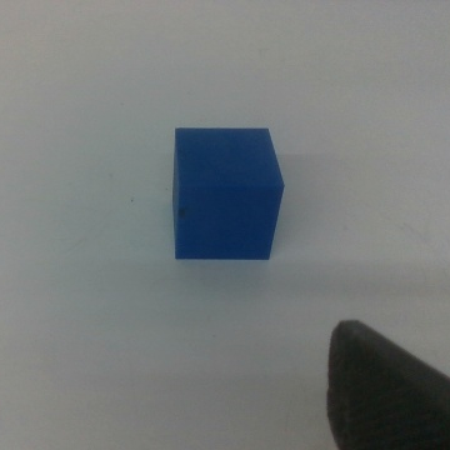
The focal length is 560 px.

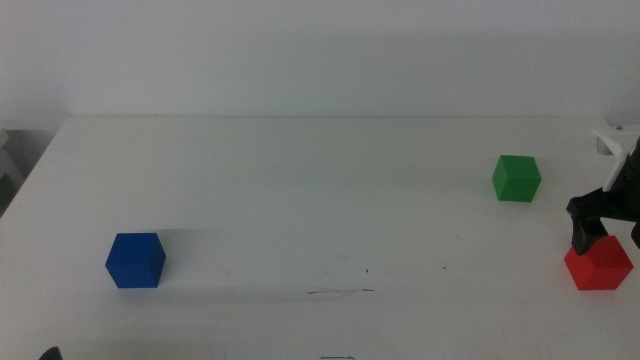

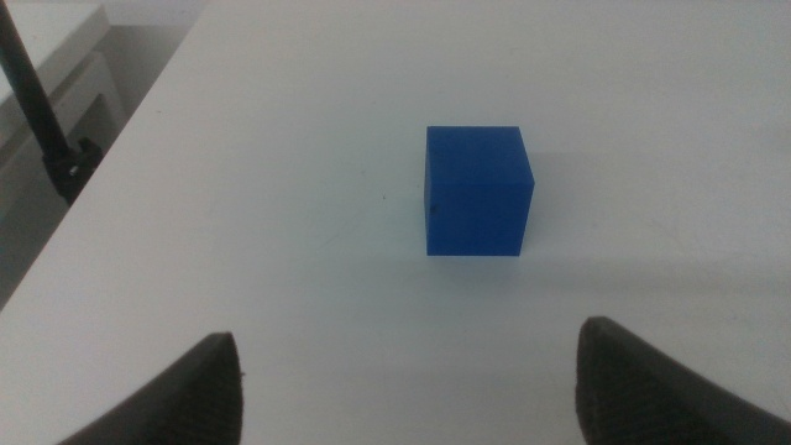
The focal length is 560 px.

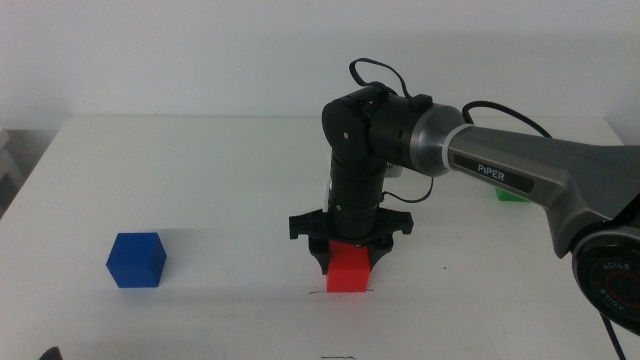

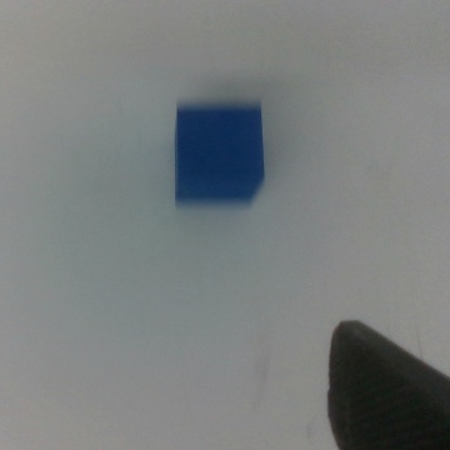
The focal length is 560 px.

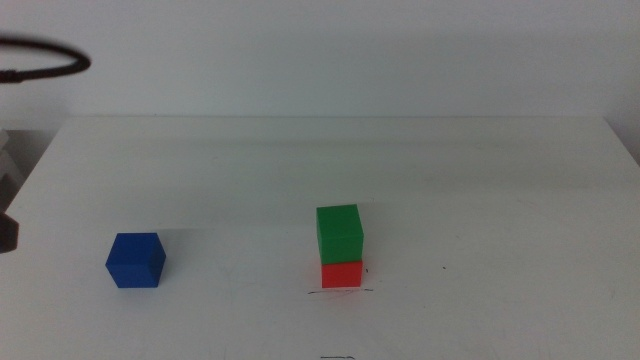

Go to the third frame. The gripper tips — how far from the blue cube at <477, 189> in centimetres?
~14.9 cm
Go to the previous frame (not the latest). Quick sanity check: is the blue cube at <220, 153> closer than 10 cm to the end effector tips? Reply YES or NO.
NO
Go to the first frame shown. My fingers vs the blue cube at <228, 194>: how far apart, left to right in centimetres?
right by 3.4 cm
